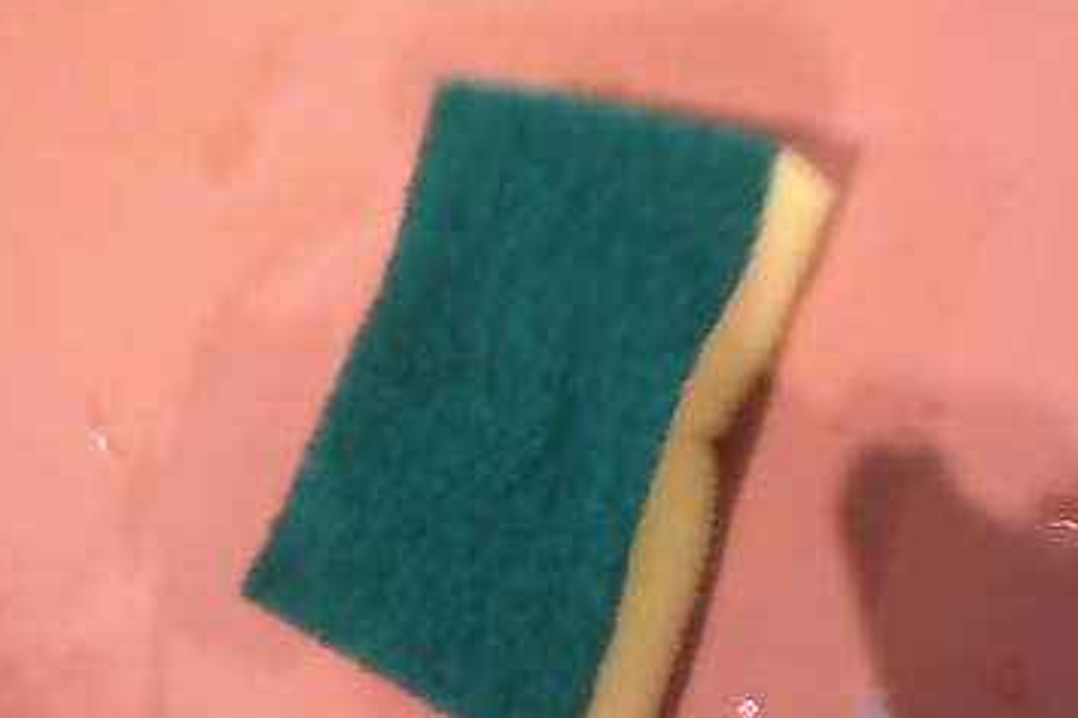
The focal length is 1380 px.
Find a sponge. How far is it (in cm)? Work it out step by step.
Position in the image: (494, 524)
Endpoints: (433, 704), (633, 107)
Apparent size = √((633 - 433)² + (704 - 107)²) = 630 px
Physical size ≈ 10.0 cm
Distance = focal length × physical size / apparent size = 1380 × 10.0 / 630 = 21.9 cm
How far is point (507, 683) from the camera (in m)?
0.208
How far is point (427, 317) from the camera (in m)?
0.239
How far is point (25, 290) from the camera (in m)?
0.346
